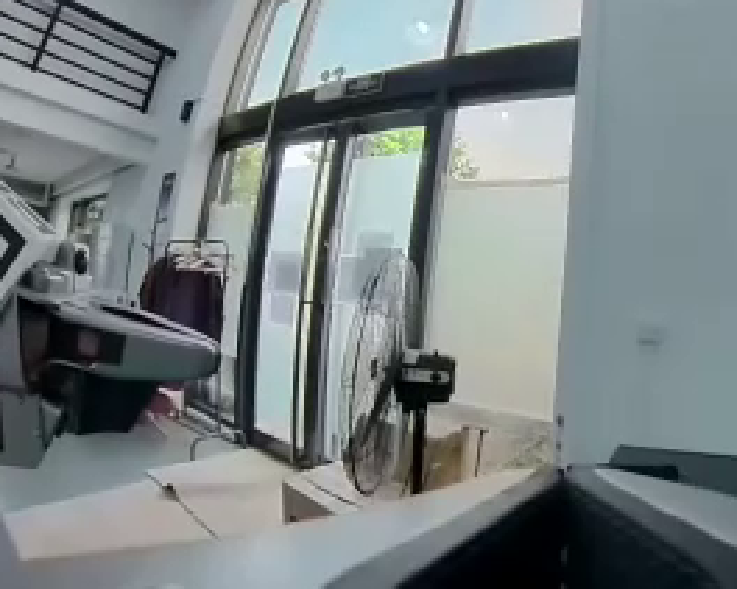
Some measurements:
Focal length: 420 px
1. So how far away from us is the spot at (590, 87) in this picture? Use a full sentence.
The range from the camera to the spot at (590, 87) is 1.49 m.
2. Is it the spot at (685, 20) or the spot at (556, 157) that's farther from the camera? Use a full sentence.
Of the spot at (685, 20) and the spot at (556, 157), the camera is farther from the spot at (556, 157).
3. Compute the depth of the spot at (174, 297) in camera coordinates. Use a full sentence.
The distance between the lens and the spot at (174, 297) is 3.27 m.
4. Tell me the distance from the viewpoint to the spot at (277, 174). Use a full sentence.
Along the camera's viewing axis, the spot at (277, 174) is 3.35 m out.
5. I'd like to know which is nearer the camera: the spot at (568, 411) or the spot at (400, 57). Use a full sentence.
From the camera's viewpoint, the closer of the spot at (568, 411) and the spot at (400, 57) is the spot at (568, 411).
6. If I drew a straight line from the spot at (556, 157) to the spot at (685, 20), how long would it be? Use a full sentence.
The 3D distance between the spot at (556, 157) and the spot at (685, 20) comes to 0.90 m.
